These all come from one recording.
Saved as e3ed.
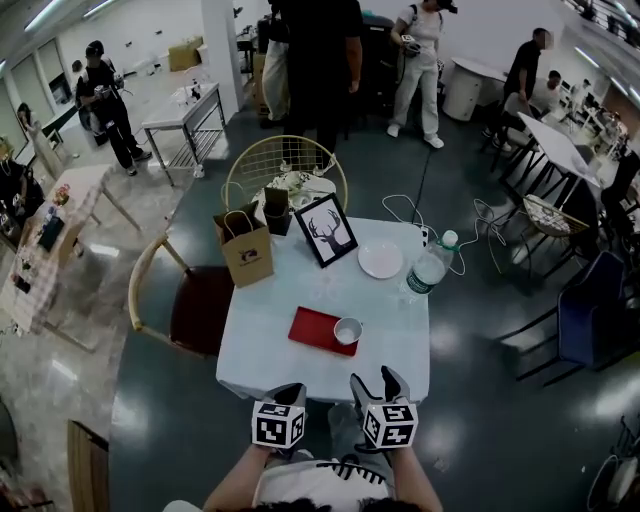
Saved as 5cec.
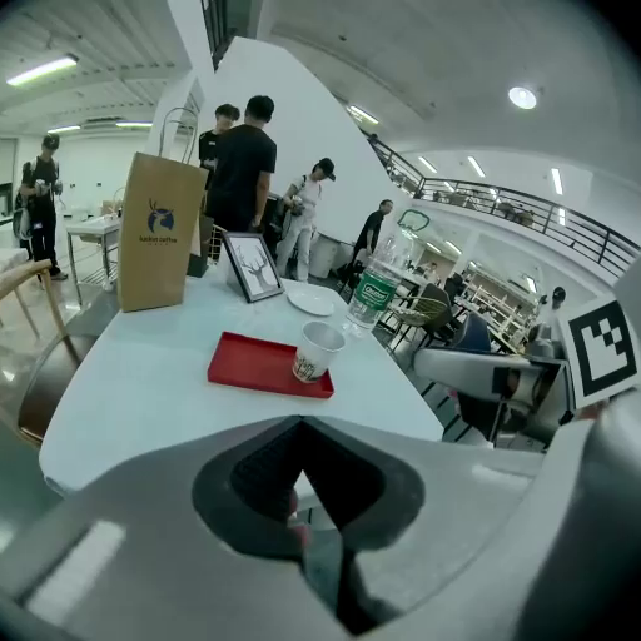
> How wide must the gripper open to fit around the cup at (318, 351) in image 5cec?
2.2 inches.
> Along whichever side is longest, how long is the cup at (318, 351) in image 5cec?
3.9 inches.
